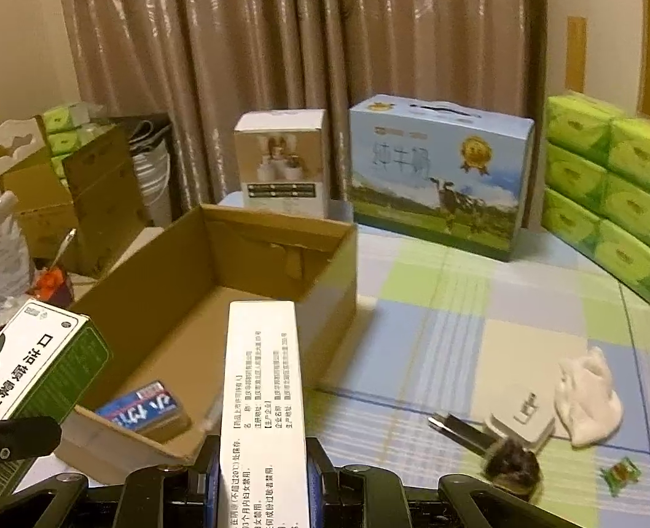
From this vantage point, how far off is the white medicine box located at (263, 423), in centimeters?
Estimated at 12.3 centimeters.
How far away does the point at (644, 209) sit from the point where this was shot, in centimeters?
I'd say 56.2 centimeters.
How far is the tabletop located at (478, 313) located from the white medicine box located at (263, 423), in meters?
0.511 meters or so.
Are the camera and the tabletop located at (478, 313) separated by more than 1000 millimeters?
No.
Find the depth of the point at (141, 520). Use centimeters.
Its depth is about 6.5 centimeters.
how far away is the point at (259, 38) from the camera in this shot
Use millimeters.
1489 millimeters.
